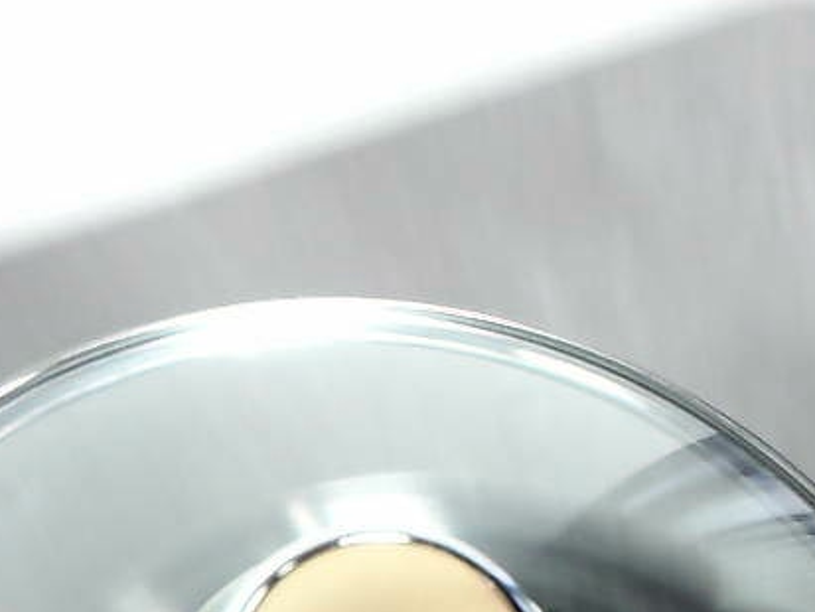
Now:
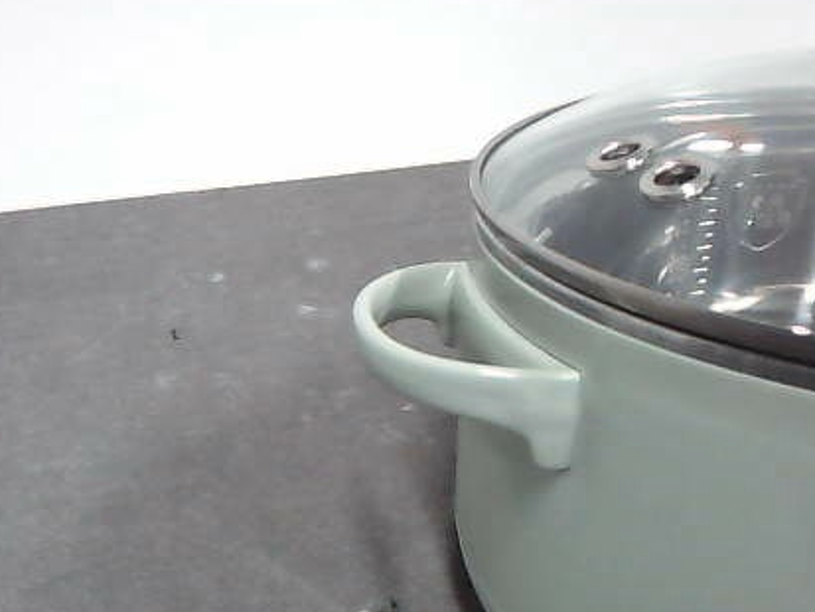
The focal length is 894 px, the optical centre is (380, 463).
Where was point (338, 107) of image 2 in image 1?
out of view
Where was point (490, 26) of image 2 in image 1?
[35, 113]
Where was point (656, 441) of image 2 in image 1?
out of view
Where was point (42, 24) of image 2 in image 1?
out of view
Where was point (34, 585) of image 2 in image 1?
out of view
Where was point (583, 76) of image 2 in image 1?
[165, 145]
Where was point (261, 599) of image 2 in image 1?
out of view
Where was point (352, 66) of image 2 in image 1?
out of view
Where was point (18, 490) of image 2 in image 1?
out of view
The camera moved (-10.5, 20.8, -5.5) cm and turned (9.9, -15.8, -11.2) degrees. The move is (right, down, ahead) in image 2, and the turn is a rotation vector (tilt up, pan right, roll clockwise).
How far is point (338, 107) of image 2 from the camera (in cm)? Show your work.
Same point in image 1: out of view, so can't triangulate
Depth ≈ 74.7 cm
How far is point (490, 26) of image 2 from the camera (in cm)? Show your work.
Same point in image 1: (35, 113)
Lens distortion: small
Without the rotation = (35, 113) rotated by (-9.9, 15.8, 11.2) degrees = (358, 264)
Shift in y = 264 - 26 = 238 px
Pixels from centre = 264 - 463 = -199 px
Depth = (focal length * move down - pixels from centre * move ahead) / shift = (894 * 20.8 - (-199) * (-5.5)) / 238 = (18595.2 - 1094.5) / 238 = 17500.7 / 238 = 73.5 cm
